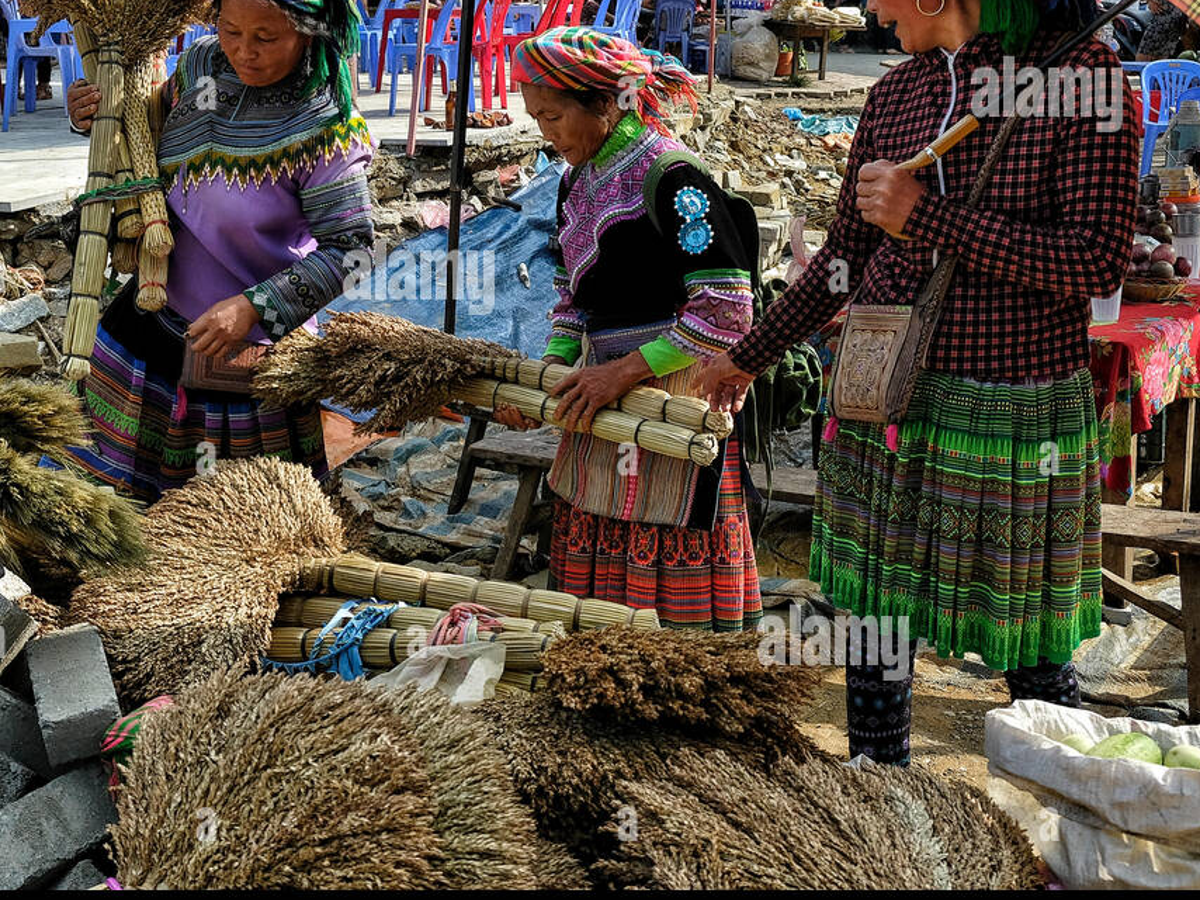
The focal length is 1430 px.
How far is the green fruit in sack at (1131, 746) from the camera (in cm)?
180.4
